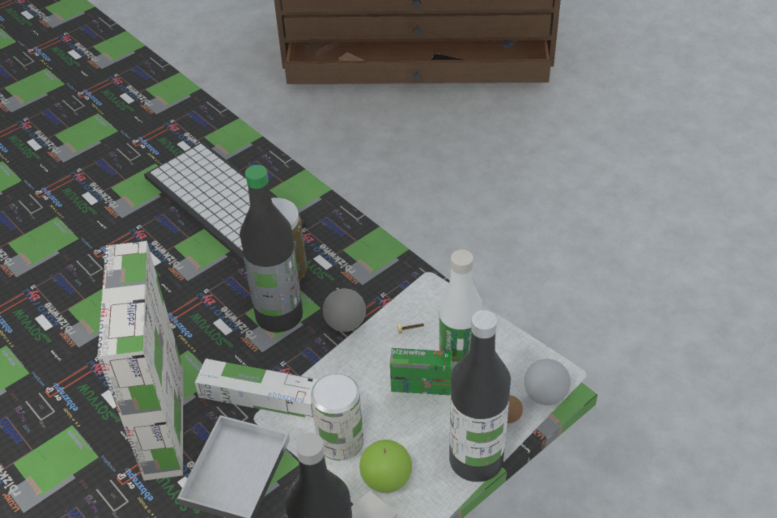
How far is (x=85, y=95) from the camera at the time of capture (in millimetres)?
2056

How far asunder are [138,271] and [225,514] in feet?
1.139

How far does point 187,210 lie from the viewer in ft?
5.911

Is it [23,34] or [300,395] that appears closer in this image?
[300,395]

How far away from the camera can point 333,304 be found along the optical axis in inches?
62.14

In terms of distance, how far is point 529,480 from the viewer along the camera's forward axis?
2.300 m

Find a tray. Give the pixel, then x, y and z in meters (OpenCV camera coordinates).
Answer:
[234, 469], at (-0.215, 0.293, 1.450)

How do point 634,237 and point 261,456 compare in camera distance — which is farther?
point 634,237

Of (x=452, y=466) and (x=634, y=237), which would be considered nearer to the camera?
(x=452, y=466)

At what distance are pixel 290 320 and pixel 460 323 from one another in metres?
0.297

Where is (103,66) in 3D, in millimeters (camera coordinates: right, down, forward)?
(-583, -393, 2122)

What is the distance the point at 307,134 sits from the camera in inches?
123.82

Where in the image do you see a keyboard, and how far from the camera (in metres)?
[207, 193], 1.825 metres

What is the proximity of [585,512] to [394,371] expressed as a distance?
0.932 meters

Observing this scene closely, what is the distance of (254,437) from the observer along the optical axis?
4.874 feet

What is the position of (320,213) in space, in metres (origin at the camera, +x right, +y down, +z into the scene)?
(-0.118, -0.080, 1.805)

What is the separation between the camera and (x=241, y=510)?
1.405 metres

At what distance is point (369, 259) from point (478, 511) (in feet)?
2.594

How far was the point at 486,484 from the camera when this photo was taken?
1.426 metres
